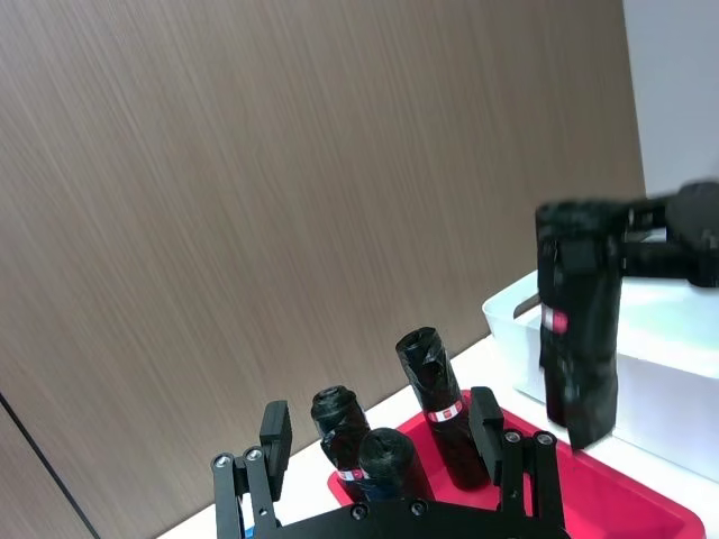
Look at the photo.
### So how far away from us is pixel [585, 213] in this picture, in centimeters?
25.2 cm

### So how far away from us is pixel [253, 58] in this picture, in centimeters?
49.4 cm

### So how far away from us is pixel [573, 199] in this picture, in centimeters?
74.6 cm

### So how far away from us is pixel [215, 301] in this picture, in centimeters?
51.0 cm

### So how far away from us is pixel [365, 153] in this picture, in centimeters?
56.9 cm

